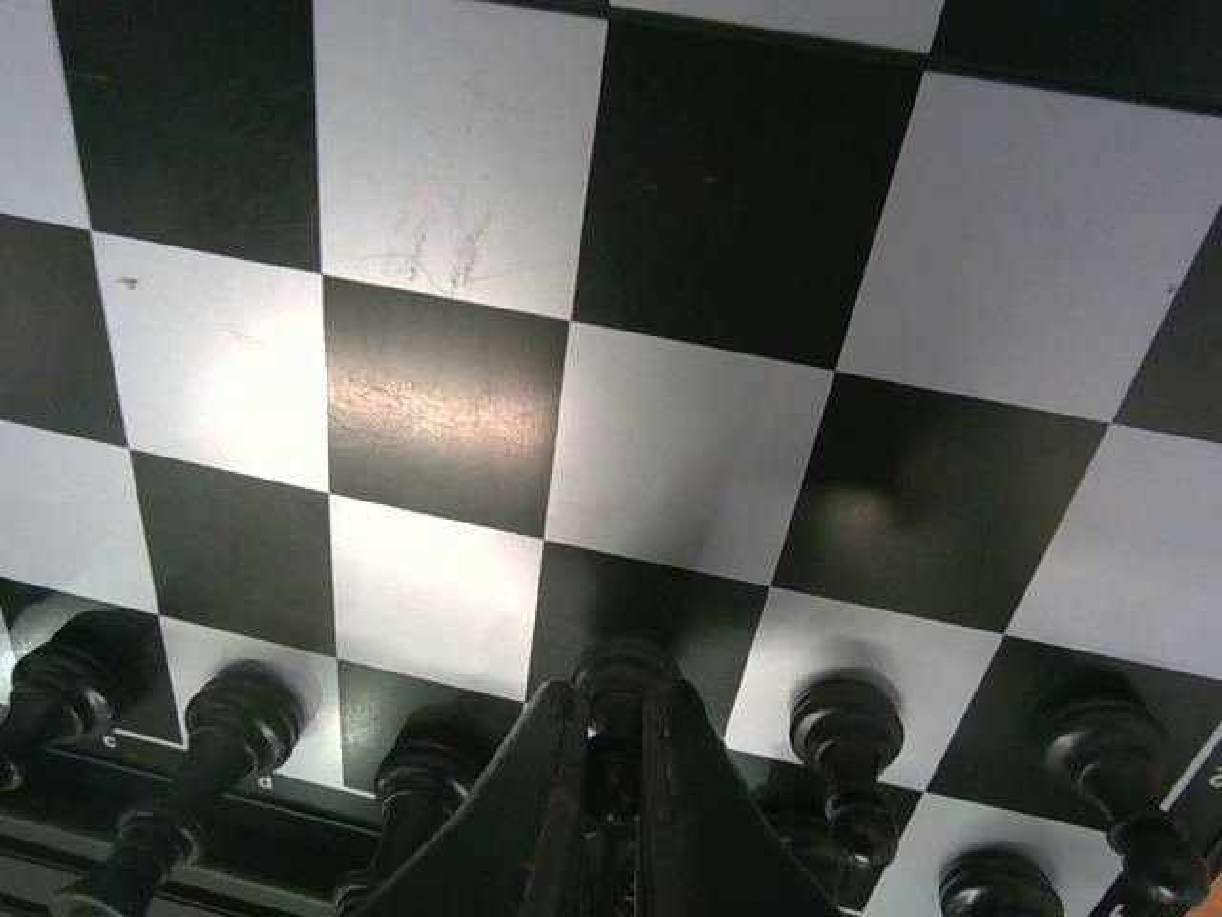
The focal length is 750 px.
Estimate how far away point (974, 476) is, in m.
0.090
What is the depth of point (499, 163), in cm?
8.2
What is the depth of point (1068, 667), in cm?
10.0
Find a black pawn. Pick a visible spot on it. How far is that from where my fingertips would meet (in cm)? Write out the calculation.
Where the fingertips would meet: pixel (620, 722), depth ≈ 9.5 cm
Black pawn: pixel (846, 730), depth ≈ 10.3 cm
Forward = object depth - fingertip depth = 10.3 - 9.5 = 0.8 cm
Right of the fingertips ≈ 3.1 cm
Down from the fingertips ≈ 0.4 cm
Straight-line distance = √(forward² + right² + down²) = √(0.8² + 3.1² + 0.4²) = 3.2 cm
